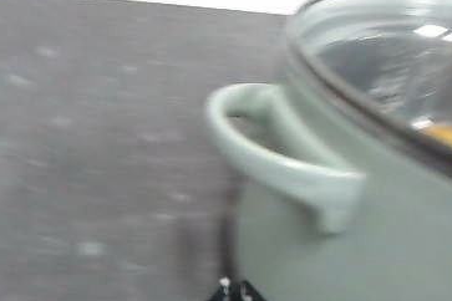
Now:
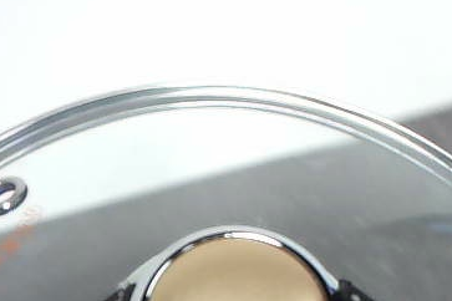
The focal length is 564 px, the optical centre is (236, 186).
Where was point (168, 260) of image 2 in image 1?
moved
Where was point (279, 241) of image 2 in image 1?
moved
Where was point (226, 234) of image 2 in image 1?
moved
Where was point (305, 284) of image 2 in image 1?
moved
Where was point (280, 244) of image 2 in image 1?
moved
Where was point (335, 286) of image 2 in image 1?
on the gripper
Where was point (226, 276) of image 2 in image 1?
out of view
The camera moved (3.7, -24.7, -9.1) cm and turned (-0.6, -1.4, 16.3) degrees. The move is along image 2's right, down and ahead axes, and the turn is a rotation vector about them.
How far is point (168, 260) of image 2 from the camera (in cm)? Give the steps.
Match in image 1: it moved, so can't triangulate
Depth by eye ≈ 11.1 cm
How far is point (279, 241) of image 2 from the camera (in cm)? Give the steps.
Match in image 1: it moved, so can't triangulate
Depth by eye ≈ 11.5 cm
